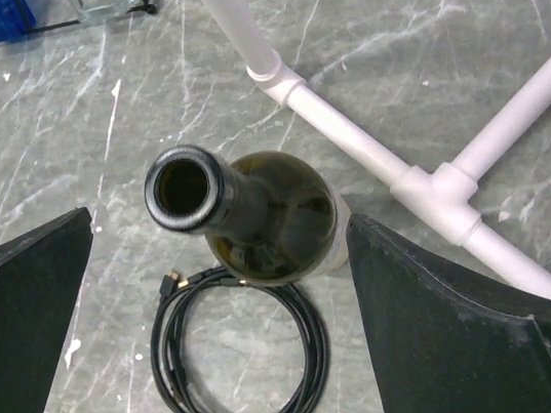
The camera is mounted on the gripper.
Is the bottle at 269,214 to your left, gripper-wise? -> no
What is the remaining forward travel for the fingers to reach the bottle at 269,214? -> 3.1 cm.
